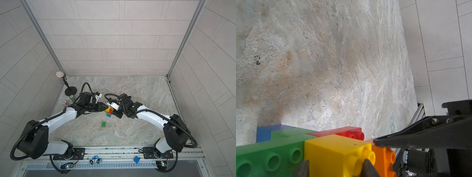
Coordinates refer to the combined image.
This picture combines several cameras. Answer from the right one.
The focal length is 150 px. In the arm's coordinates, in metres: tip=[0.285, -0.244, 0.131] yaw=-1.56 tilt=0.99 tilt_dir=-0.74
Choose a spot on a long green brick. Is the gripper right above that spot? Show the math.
Long green brick: pixel (258, 169)
Spot straight below the gripper: (335, 164)
Error right in the picture ≈ -0.040 m
Error up in the picture ≈ 0.003 m
Picture right, in the arm's axes = (cos(yaw), sin(yaw)) = (cos(-1.56), sin(-1.56)) = (0.011, -1.000)
Picture up, in the arm's axes = (-sin(yaw), cos(yaw)) = (1.000, 0.011)
Move = error right × picture right + error up × picture up = -0.040 × (0.011, -1.000) + 0.003 × (1.000, 0.011) = (0.003, 0.040) m
New position = tip + move = (0.285, -0.244) + (0.003, 0.040) = (0.288, -0.204) m
Length of the move = √(0.003² + 0.040²) = 0.040 m
Lined up (within 0.02 m)? 0.040 ≥ 0.02, so no
